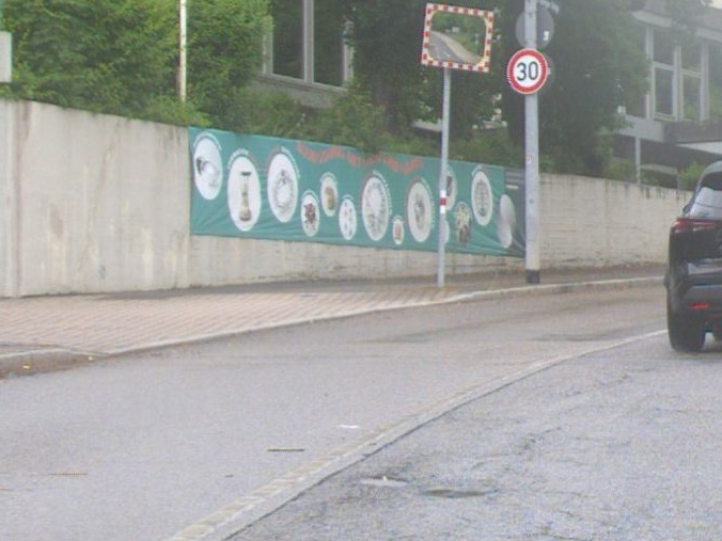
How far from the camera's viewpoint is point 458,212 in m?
56.0

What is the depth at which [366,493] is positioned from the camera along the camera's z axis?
1769 centimetres

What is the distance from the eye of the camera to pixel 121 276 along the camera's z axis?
154 feet

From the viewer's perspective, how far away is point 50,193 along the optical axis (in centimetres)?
4565

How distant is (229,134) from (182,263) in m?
2.12

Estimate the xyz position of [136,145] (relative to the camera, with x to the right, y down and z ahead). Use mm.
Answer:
(-2889, -1595, 47293)

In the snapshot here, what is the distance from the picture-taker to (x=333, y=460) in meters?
19.6

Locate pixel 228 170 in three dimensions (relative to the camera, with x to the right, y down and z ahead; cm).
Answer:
(-178, -134, 4925)

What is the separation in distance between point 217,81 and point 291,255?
2.72m

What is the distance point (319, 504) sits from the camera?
1698cm

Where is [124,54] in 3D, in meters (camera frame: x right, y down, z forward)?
(-3.04, -2.75, 47.24)

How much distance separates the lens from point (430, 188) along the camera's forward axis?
55.2m

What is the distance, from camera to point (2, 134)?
150ft

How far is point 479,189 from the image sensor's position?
186 feet
